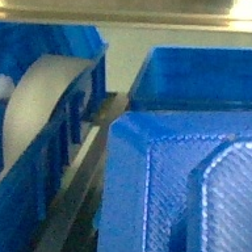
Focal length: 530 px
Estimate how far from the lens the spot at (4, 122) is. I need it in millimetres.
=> Depth: 1014 millimetres.
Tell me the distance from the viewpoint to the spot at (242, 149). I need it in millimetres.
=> 63 millimetres or so.
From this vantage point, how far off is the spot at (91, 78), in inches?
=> 50.0 inches or so.
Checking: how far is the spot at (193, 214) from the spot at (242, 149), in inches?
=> Approximately 0.4 inches.
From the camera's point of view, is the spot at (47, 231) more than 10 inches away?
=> Yes
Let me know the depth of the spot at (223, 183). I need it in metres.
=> The depth is 0.062 metres.
